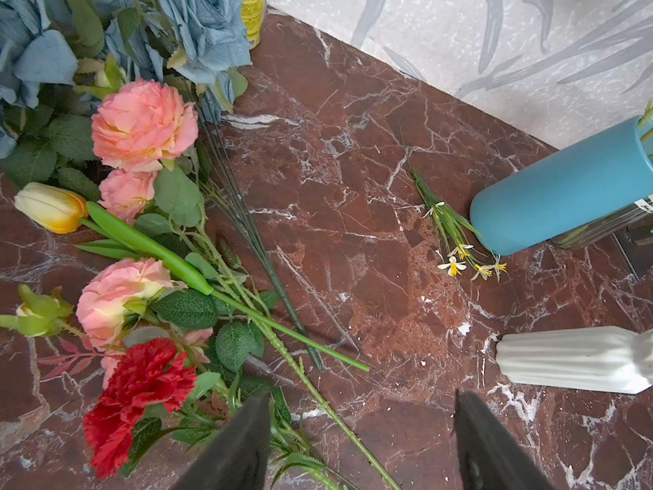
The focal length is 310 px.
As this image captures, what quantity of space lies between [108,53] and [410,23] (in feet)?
1.272

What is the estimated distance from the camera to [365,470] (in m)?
0.320

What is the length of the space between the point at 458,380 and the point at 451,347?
1.48 inches

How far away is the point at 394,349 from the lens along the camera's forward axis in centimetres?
36.4

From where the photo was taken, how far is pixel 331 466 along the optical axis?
313 millimetres

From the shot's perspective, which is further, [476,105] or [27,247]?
[476,105]

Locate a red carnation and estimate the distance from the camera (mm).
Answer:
[136,391], 207 mm

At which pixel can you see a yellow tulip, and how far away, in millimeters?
(50, 208), 275 millimeters

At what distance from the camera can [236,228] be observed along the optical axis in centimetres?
34.7

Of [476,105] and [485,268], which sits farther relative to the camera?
[476,105]

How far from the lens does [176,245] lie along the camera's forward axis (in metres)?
0.313

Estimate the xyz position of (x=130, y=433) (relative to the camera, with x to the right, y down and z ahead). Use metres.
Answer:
(-0.118, 0.107, 0.210)

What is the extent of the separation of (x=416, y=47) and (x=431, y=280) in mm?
352

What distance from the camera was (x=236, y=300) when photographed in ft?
1.009

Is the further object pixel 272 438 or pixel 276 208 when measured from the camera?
pixel 276 208

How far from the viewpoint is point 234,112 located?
15.10 inches

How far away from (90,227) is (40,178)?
5.3 centimetres

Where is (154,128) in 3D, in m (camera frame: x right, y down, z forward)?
(-0.121, -0.079, 0.237)

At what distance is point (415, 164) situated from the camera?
1.477ft
